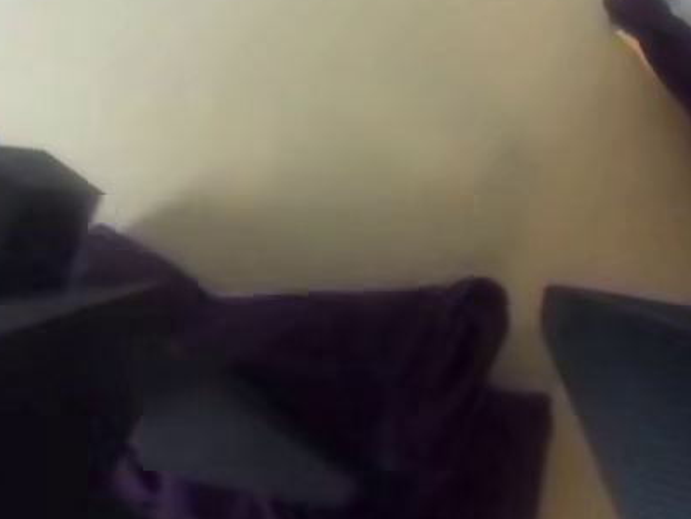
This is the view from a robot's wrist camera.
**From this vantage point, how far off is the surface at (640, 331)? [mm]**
about 75 millimetres

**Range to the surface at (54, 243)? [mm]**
about 157 millimetres

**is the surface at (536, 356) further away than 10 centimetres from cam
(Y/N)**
Y

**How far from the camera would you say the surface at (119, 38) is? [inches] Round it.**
about 17 inches

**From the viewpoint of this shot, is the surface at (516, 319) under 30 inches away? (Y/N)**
Y

